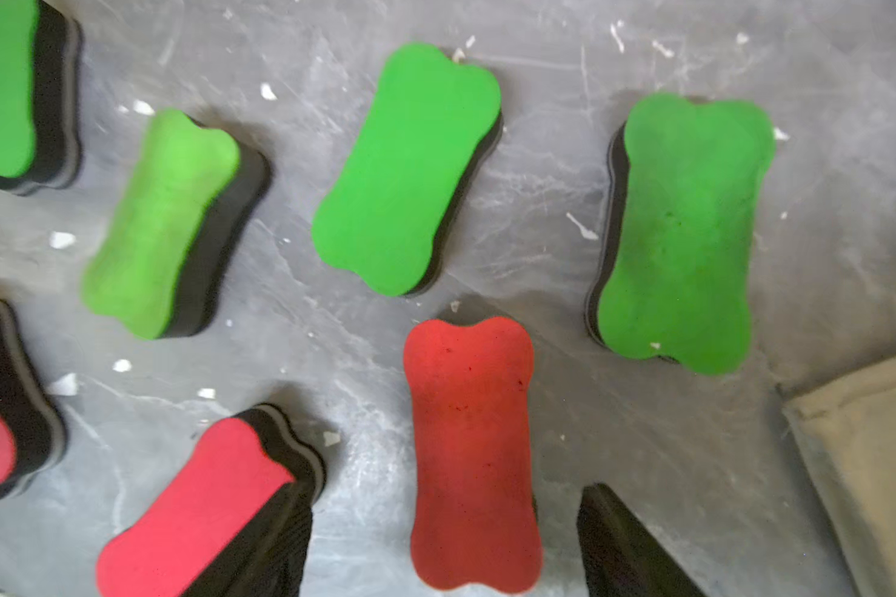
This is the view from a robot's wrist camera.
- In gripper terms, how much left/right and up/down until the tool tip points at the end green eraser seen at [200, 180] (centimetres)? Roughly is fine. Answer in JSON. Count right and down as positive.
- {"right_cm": -8, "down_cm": -5}
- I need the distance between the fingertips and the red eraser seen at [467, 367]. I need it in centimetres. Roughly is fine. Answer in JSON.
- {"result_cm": 4}
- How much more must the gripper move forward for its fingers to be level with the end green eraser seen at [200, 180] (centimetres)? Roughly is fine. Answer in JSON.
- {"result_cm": 7}
